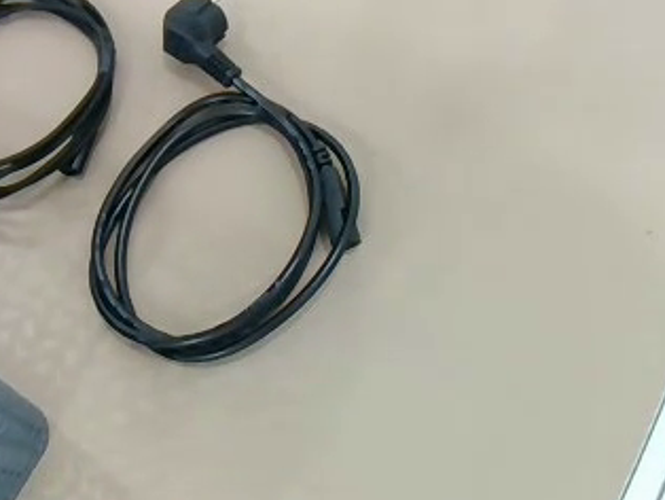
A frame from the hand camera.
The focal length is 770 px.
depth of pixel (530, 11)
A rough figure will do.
Depth: 50 cm.
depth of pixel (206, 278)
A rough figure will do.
Depth: 43 cm.
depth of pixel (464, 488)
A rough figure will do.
Depth: 40 cm.
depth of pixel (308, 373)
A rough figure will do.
Depth: 41 cm.
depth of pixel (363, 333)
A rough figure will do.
Depth: 42 cm.
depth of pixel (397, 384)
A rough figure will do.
Depth: 41 cm.
